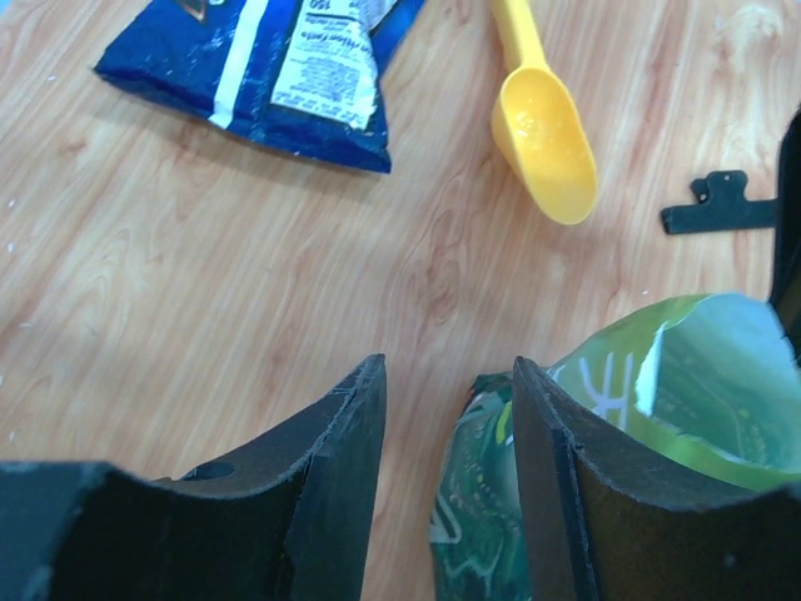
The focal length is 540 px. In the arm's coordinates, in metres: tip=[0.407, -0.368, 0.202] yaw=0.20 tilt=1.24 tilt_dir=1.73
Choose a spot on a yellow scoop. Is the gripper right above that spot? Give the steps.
Yellow scoop: pixel (537, 128)
Where the gripper would land: (409, 441)
Error right in the picture ≈ 0.081 m
Error up in the picture ≈ 0.215 m
Picture right, in the arm's axes = (cos(yaw), sin(yaw)) = (cos(0.20), sin(0.20)) = (0.980, 0.199)
Picture up, in the arm's axes = (-sin(yaw), cos(yaw)) = (-0.199, 0.980)
Move = error right × picture right + error up × picture up = 0.081 × (0.980, 0.199) + 0.215 × (-0.199, 0.980) = (0.037, 0.227) m
Target = tip + move = (0.407, -0.368) + (0.037, 0.227) = (0.444, -0.141) m
Distance to move = √(0.037² + 0.227²) = 0.230 m
Lined up (within 0.02 m)? 0.230 ≥ 0.02, so no
